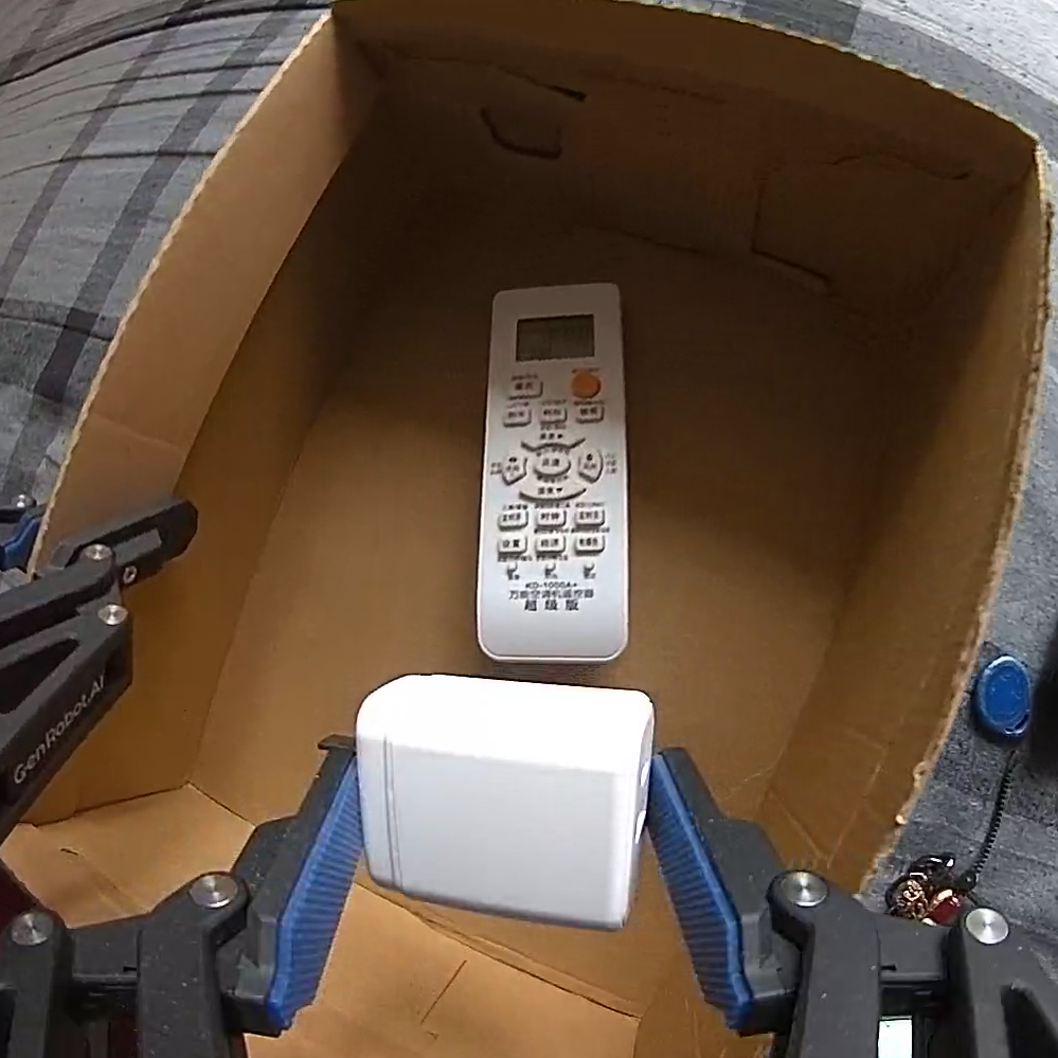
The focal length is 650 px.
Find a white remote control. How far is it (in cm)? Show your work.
Pixel: (554, 488)
Edge pixels: (486, 473), (626, 473)
Size in pixels = 626 − 486 = 140 px
Actual size ≈ 4.6 cm
Depth = focal length × actual size / size in pixels = 650 × 4.6 / 140 = 21.4 cm
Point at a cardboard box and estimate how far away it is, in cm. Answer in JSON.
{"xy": [819, 235], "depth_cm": 18.0}
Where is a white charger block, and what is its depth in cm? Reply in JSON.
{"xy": [501, 799], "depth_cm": 10.1}
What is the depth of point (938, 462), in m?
0.144
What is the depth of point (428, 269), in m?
0.241
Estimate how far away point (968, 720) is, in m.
0.191
